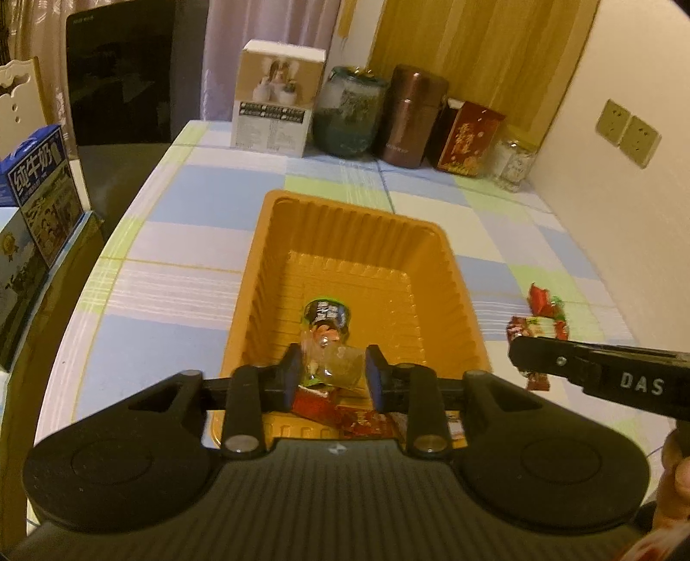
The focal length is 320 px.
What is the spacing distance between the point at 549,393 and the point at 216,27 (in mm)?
1583

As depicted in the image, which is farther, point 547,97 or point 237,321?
point 547,97

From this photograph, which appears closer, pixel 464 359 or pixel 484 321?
pixel 464 359

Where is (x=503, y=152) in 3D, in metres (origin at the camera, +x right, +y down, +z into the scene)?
(0.376, -0.269, 0.618)

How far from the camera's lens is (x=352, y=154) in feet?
1.858

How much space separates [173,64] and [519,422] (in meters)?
0.784

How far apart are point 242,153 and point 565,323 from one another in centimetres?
57.5

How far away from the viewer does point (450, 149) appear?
1.930 feet

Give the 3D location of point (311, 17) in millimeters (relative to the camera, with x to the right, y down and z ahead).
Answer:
(-100, -1073, 1038)

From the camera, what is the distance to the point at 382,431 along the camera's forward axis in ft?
0.758

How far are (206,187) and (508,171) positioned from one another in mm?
618

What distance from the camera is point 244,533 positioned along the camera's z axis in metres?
0.036

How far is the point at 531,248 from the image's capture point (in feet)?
1.686

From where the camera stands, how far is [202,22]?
24.06 inches

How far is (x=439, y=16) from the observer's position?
1.498ft

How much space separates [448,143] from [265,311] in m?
0.508

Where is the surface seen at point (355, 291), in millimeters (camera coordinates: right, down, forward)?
(22, 21, 355)

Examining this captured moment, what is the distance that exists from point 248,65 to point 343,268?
34.6 centimetres

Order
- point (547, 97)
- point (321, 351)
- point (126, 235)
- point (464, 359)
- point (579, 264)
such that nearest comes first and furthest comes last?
point (321, 351)
point (464, 359)
point (126, 235)
point (579, 264)
point (547, 97)

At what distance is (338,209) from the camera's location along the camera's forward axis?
0.350 meters

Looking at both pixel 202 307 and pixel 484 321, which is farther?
pixel 484 321

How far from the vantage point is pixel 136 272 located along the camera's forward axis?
0.983ft

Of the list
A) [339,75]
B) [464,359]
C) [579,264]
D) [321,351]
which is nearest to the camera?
[321,351]
